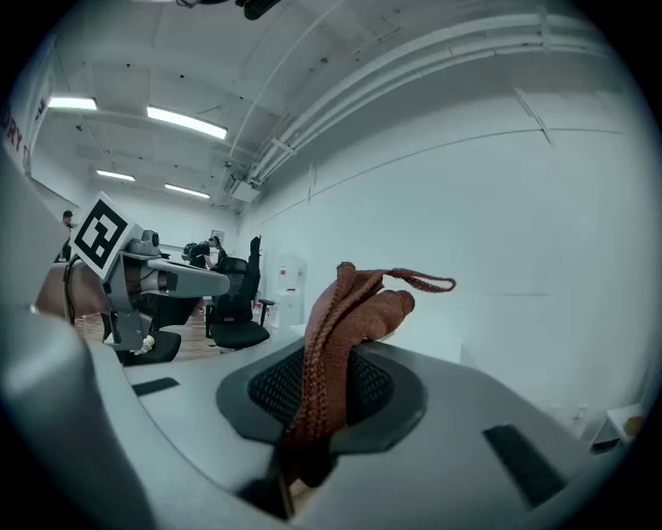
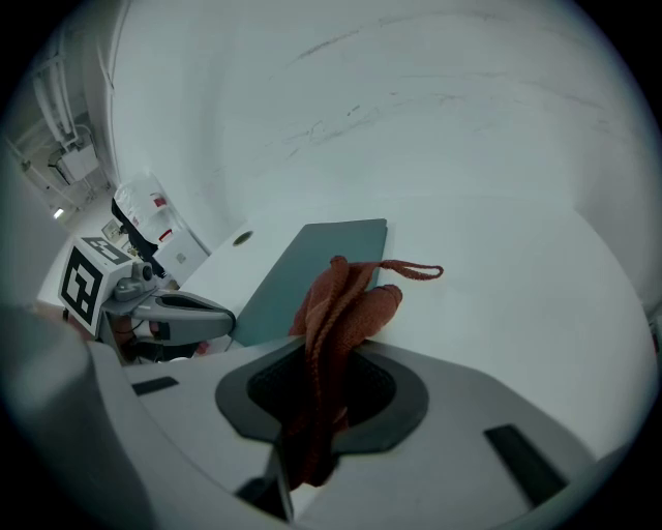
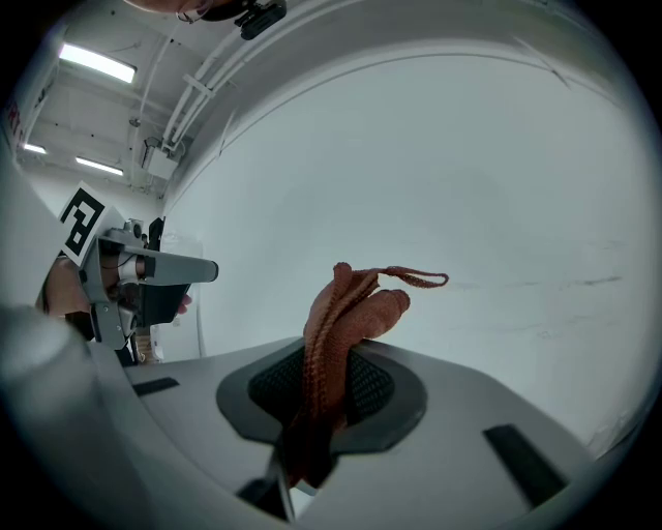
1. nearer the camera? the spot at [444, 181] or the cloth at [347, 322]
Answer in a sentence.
The cloth at [347, 322] is the nearer one.
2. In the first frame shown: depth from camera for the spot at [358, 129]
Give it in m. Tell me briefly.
1.63 m, roughly.
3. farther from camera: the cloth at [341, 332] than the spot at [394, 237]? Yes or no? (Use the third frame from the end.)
No.
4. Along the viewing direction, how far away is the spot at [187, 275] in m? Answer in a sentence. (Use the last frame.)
That's 0.13 m.
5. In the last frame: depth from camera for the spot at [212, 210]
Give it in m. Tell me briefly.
Around 0.95 m.
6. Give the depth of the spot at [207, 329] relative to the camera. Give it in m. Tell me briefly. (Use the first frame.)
Close to 1.20 m.
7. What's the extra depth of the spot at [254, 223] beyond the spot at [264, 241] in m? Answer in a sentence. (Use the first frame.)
The spot at [254, 223] is 0.71 m farther back.
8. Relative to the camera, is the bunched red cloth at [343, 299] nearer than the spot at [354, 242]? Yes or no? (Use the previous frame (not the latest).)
Yes.
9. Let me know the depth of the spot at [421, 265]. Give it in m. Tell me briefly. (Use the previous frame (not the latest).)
0.15 m or so.
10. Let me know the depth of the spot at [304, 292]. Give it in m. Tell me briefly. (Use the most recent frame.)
Looks like 0.51 m.
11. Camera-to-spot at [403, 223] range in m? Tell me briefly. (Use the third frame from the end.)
Around 1.13 m.
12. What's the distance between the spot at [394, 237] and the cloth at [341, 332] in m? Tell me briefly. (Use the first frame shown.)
Best guess: 1.22 m.
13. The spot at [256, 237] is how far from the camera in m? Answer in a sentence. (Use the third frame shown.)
The spot at [256, 237] sits about 0.66 m away.
